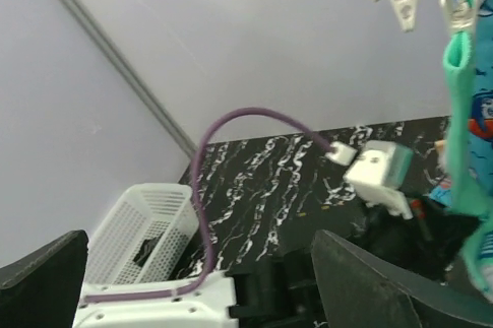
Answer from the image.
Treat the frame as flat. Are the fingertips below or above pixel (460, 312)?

above

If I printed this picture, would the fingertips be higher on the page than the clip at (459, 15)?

no

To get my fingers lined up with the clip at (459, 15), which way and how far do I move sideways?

19.3 centimeters to the right

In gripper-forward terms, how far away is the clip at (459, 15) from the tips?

around 20.4 centimeters

